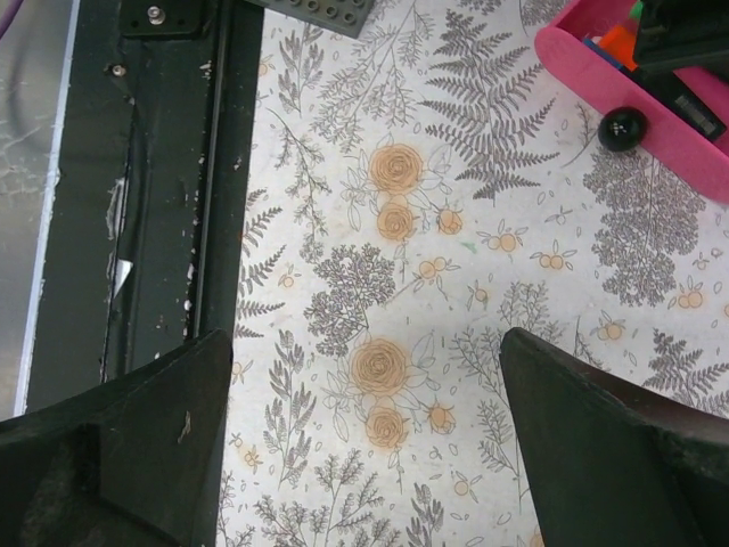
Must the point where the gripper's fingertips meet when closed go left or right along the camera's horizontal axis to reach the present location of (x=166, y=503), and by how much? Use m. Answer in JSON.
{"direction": "left", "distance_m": 0.041}

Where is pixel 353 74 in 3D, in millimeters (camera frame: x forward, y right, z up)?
(388, -9, 156)

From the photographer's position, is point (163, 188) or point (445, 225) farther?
point (163, 188)

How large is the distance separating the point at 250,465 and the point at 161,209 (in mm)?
205

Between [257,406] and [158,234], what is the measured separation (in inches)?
6.02

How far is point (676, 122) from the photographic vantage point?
1.021 feet

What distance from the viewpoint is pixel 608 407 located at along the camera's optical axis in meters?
0.084

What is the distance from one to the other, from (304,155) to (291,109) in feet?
0.132

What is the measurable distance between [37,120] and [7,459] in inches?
17.39

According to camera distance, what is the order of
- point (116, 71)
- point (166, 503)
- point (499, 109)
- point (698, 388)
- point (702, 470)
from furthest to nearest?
point (116, 71)
point (499, 109)
point (698, 388)
point (166, 503)
point (702, 470)

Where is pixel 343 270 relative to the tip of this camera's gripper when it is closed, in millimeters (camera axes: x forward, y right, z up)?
(214, -16, 22)

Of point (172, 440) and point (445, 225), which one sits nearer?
point (172, 440)

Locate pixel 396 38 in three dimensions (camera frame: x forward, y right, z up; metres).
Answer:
(0.390, 0.026, 0.186)

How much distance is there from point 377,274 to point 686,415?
284 mm

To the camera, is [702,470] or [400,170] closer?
[702,470]

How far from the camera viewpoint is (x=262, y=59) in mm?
398

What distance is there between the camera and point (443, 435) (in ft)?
1.106

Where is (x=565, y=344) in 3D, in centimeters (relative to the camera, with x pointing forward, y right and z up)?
(33.9, 13.9, -4.9)

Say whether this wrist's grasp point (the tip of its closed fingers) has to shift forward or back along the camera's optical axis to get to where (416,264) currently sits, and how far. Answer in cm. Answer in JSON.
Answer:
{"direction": "forward", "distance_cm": 21.0}

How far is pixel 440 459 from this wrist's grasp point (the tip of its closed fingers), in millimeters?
221

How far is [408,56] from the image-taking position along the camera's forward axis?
0.386 m

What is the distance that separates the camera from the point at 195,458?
0.387 feet

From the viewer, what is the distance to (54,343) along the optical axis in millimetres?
371

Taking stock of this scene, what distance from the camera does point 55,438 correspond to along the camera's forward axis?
0.069 m

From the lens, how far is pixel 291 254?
0.369 metres

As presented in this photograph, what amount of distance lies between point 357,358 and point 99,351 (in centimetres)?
19.3

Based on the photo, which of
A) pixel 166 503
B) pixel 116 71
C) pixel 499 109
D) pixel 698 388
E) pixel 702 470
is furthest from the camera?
pixel 116 71
